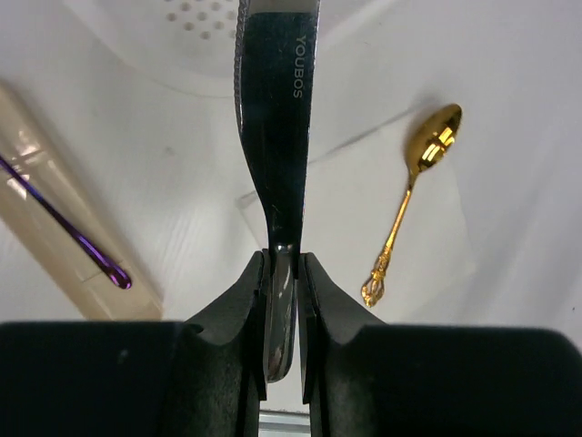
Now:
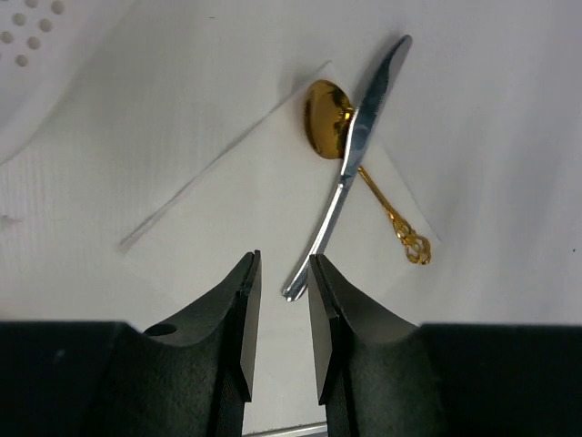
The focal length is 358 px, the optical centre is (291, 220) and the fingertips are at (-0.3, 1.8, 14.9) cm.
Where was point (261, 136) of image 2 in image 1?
[373, 140]
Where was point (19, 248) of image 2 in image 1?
[168, 178]
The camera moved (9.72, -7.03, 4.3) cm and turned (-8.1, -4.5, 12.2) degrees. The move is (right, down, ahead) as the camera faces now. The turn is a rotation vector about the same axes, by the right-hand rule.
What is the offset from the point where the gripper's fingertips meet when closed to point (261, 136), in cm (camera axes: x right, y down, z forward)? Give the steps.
In image 1: (373, 140)
Lens distortion: small
With the camera's turn undone = (373, 140) rotated by (8.1, 4.5, -12.2) degrees = (382, 63)
Parallax in x = 382 - 261 = 121 px
Pixels from centre = 382 - 291 = 91 px
Depth = (focal length · move right - pixels from centre · move ahead) / parallax = (358 · 9.72 - 91 · 4.3) / 121 = (3479.76 - 391.3) / 121 = 3088.46 / 121 = 25.5 cm
Right of the camera = (x - centre x) · depth / focal length = (261 - 291) · 25.5 / 358 = -2.1 cm
Down from the camera = (y - centre y) · depth / focal length = (136 - 220) · 25.5 / 358 = -6.0 cm
Offset = (right, down, depth) - fingertips = (-2.1, -6.0, 25.5) - (-0.3, 1.8, 14.9) = (-1.8, -7.8, 10.6) cm
If I closed now, would that point be between the fingertips? no
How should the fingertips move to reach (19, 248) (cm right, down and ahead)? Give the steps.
In image 1: (168, 178)
Lens distortion: small
With the camera's turn undone = (168, 178) rotated by (8.1, 4.5, -12.2) degrees = (185, 152)
Parallax in x = 185 - 19 = 166 px
Pixels from centre = 185 - 291 = -106 px
Depth = (focal length · move right - pixels from centre · move ahead) / parallax = (358 · 9.72 - (-106) · 4.3) / 166 = (3479.76 - (-455.8)) / 166 = 3935.56 / 166 = 23.7 cm
Right of the camera ≈ -18.3 cm
Down from the camera ≈ 1.9 cm
Offset = (right, down, depth) - fingertips = (-18.3, 1.9, 23.7) - (-0.3, 1.8, 14.9) = (-18.0, 0.1, 8.8) cm
If I closed now, would that point be between the fingertips? no
